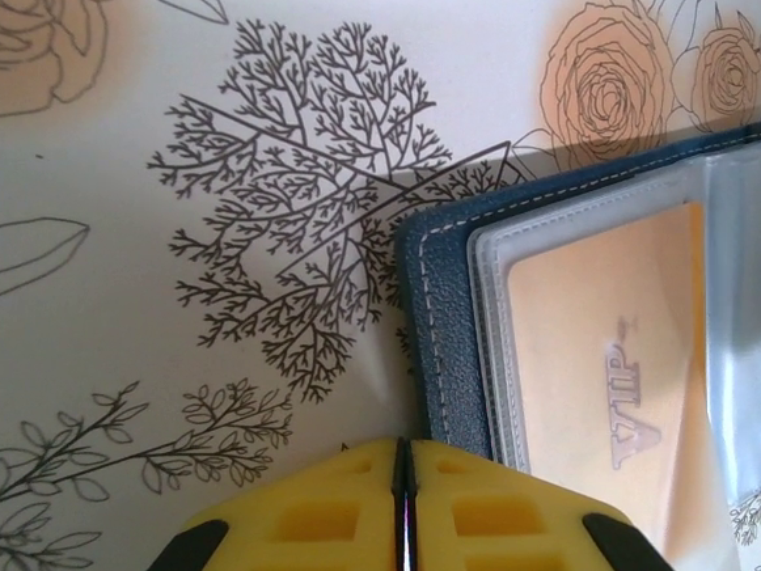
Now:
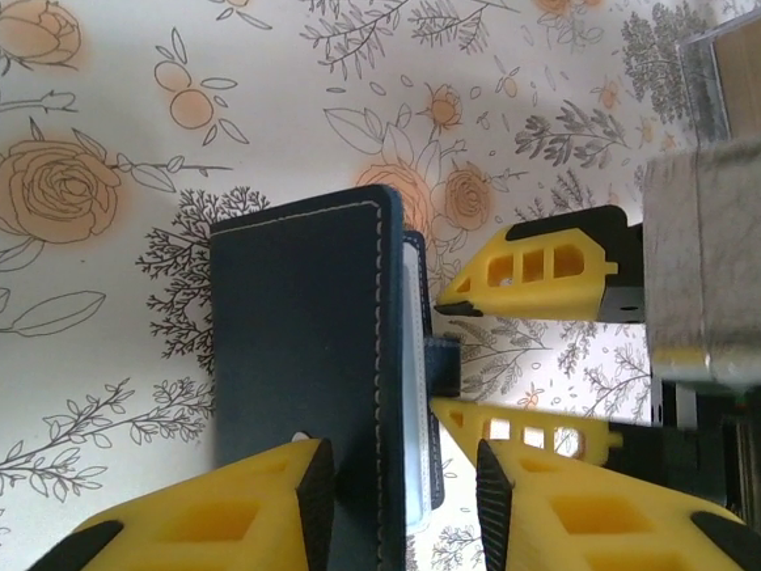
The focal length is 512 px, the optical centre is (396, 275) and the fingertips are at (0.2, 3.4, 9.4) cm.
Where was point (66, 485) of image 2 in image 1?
[26, 565]
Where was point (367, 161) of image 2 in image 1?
out of view
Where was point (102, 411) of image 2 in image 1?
[90, 441]
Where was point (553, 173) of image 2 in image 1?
out of view
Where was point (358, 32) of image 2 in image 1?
out of view
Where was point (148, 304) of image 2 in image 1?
[173, 247]
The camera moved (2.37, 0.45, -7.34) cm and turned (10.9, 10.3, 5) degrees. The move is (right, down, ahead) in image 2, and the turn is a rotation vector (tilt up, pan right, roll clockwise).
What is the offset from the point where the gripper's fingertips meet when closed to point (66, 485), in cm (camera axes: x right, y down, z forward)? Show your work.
In image 1: (26, 565)
Lens distortion: small
Corrected for the turn = (26, 565) rotated by (-10.9, -10.3, -5) degrees = (-179, 836)
Disparity in y = 836 − 485 = 351 px
Pixels from centre = 836 − 275 = 561 px
Depth = (focal length × move down − pixels from centre × move ahead) / disparity = (512 × 0.45 − 561 × (-7.34)) / 351 = (230.4 − (-4117.74)) / 351 = 4348.14 / 351 = 12.4 cm
Right of the camera = (x − centre x) × depth / focal length = (66 − 396) × 12.4 / 512 = -8.0 cm
Down from the camera = (y − centre y) × depth / focal length = (485 − 275) × 12.4 / 512 = 5.1 cm
From the fingertips = (right, down, depth) − fingertips = (-8.0, 5.1, 12.4) − (0.2, 3.4, 9.4) = (-8.2, 1.7, 3.0) cm
Between the fingers? no
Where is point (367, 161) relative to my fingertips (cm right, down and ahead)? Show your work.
In image 1: out of view, so can't triangulate
Depth ≈ 18.6 cm
Right of the camera = (x − centre x) × depth / focal length = (367 − 396) × 18.6 / 512 = -1.1 cm
Down from the camera = (y − centre y) × depth / focal length = (161 − 275) × 18.6 / 512 = -4.1 cm
From the fingertips = (right, down, depth) − fingertips = (-1.1, -4.1, 18.6) − (0.2, 3.4, 9.4) = (-1.3, -7.5, 9.2) cm
Between the fingers? no
